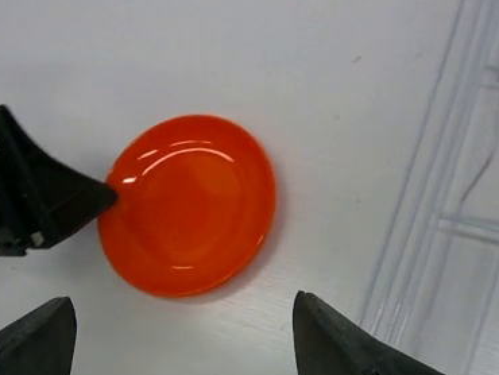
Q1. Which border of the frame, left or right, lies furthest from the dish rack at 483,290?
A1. left

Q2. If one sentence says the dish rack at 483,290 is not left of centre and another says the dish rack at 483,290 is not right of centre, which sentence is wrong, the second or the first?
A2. the second

